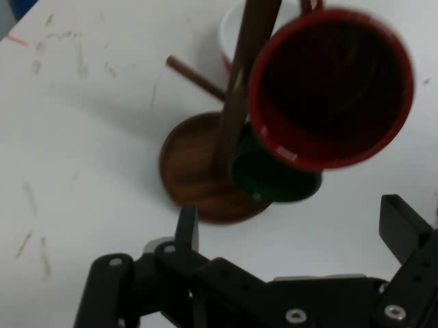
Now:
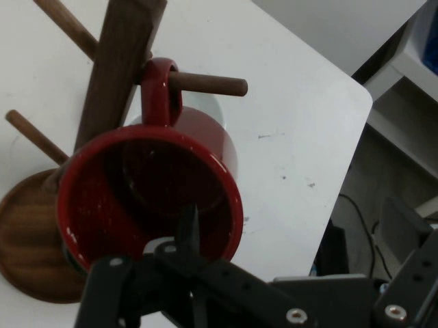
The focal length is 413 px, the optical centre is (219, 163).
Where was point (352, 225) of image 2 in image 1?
out of view
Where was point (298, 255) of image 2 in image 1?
[425, 154]
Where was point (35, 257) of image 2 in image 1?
[200, 191]
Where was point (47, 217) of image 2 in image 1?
[199, 158]
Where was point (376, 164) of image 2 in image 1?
out of view
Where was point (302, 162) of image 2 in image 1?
hidden
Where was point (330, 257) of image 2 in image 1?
out of view
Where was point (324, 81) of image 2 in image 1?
out of view
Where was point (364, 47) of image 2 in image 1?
out of view
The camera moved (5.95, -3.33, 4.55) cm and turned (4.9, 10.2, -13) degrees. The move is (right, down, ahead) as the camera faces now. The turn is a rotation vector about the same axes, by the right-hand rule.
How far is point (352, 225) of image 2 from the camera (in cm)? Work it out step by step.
Same point in image 1: out of view, so can't triangulate
Depth by eye: about 148.0 cm
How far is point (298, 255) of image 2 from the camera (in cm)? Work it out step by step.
Same point in image 1: (425, 154)
Lens distortion: small
Corrected for the turn = (425, 154) rotated by (-4.9, -10.2, 13) degrees = (334, 224)
Parallax in x = 334 - 298 = 36 px
Pixels from centre = 334 - 219 = 115 px
Depth = (focal length * move right - pixels from centre * move ahead) / parallax = (413 * 5.95 - 115 * 4.55) / 36 = (2457.35 - 523.25) / 36 = 1934.1 / 36 = 53.7 cm
